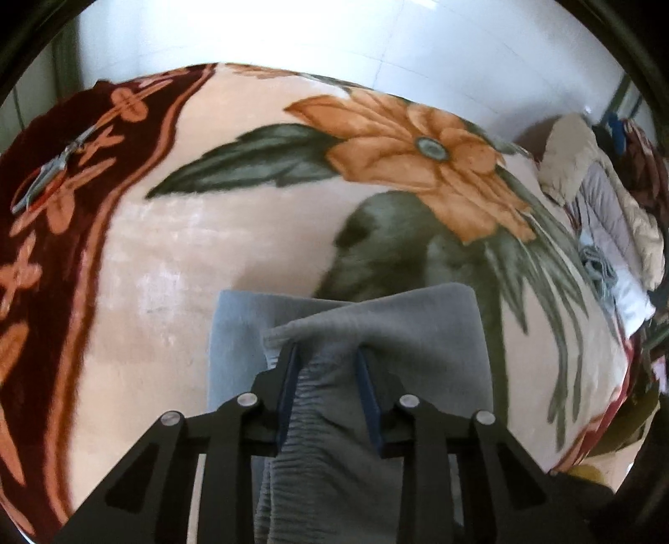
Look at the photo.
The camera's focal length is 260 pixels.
> How far away from the viewer does the flowered blanket at pixel (188, 272) sit?
(1) 57 cm (2) 31 cm (3) 9 cm (4) 16 cm
4
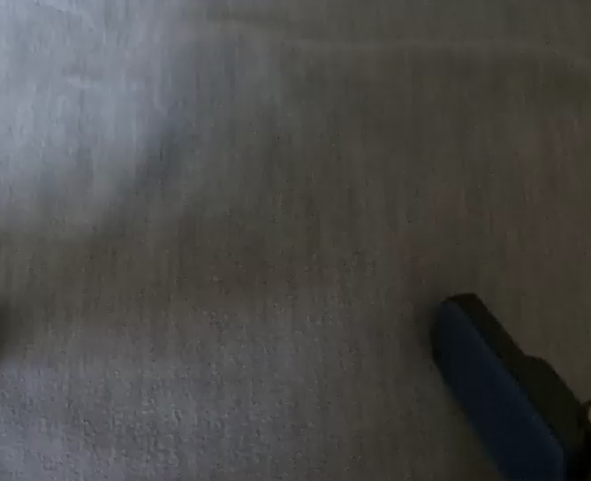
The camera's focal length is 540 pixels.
> How far away from the viewer does pixel (424, 427) sit?
(1) 10 cm (2) 2 cm (3) 5 cm
1
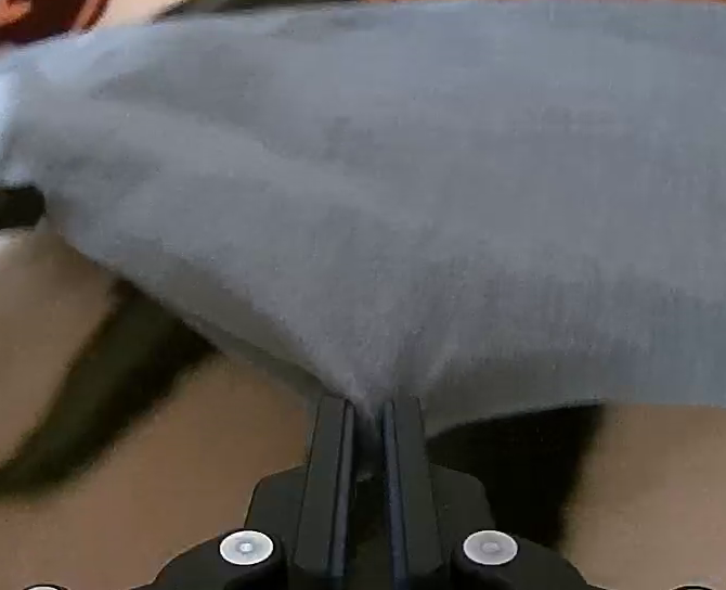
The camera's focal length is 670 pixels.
> How far away from the viewer does pixel (625, 213) sit?
(1) 9 cm (2) 5 cm (3) 18 cm
3
